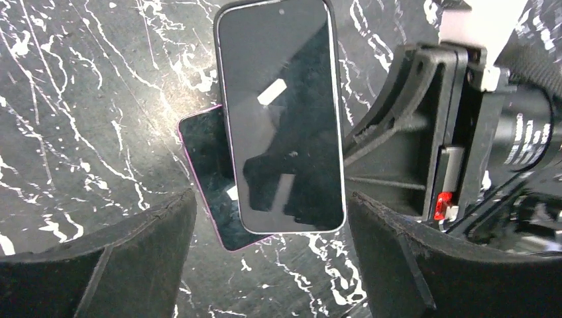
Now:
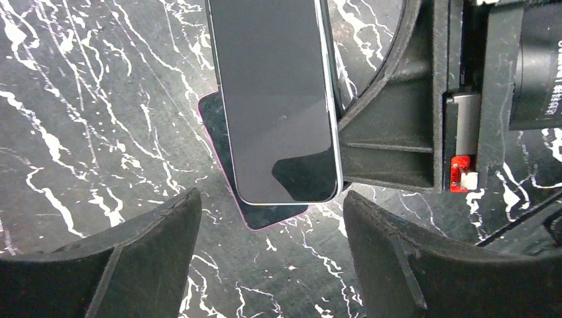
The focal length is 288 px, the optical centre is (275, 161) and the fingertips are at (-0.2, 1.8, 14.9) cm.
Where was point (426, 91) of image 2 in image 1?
[421, 141]
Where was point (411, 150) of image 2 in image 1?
[407, 186]
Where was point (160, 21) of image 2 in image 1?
[138, 35]
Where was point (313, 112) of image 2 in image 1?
[323, 152]
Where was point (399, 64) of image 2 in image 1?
[407, 120]
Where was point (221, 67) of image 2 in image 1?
[227, 92]
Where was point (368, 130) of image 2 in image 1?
[368, 167]
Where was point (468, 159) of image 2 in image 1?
[450, 195]
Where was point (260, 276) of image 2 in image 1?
[233, 297]
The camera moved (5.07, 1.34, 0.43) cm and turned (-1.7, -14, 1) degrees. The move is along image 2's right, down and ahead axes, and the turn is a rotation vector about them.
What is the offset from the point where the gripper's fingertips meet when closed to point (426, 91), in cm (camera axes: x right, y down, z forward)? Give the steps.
Match in image 1: (421, 141)
Lens distortion: small
Corrected for the turn = (421, 141) rotated by (1.7, 14, -1) degrees = (524, 124)
Parallax in x = 524 - 426 = 98 px
Pixels from centre = 524 - 275 = 249 px
Depth = (focal length × move right - pixels from centre × move ahead) / parallax = (288 × 5.07 - 249 × 0.43) / 98 = (1460.16 - 107.07) / 98 = 1353.09 / 98 = 13.8 cm
Right of the camera = (x - centre x) × depth / focal length = (426 - 275) × 13.8 / 288 = 7.2 cm
Down from the camera = (y - centre y) × depth / focal length = (91 - 161) × 13.8 / 288 = -3.4 cm
Offset = (right, down, depth) - fingertips = (7.2, -3.4, 13.8) - (-0.2, 1.8, 14.9) = (7.4, -5.2, -1.1) cm
Between the fingers? no
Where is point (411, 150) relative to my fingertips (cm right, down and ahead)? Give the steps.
Match in image 1: (407, 186)
Lens distortion: small
Corrected for the turn = (407, 186) rotated by (1.7, 14, -1) degrees = (505, 177)
Parallax in x = 505 - 411 = 94 px
Pixels from centre = 505 - 275 = 230 px
Depth = (focal length × move right - pixels from centre × move ahead) / parallax = (288 × 5.07 - 230 × 0.43) / 94 = (1460.16 - 98.9) / 94 = 1361.26 / 94 = 14.5 cm
Right of the camera = (x - centre x) × depth / focal length = (411 - 275) × 14.5 / 288 = 6.8 cm
Down from the camera = (y - centre y) × depth / focal length = (150 - 161) × 14.5 / 288 = -0.6 cm
Offset = (right, down, depth) - fingertips = (6.8, -0.6, 14.5) - (-0.2, 1.8, 14.9) = (7.0, -2.4, -0.4) cm
Between the fingers? no
